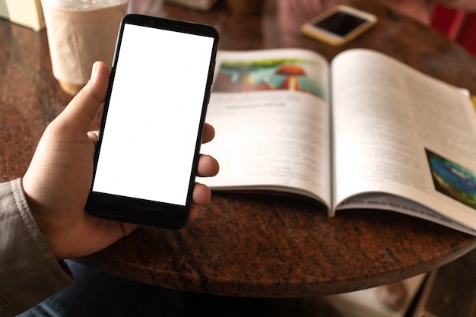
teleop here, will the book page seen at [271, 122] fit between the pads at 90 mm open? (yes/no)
no
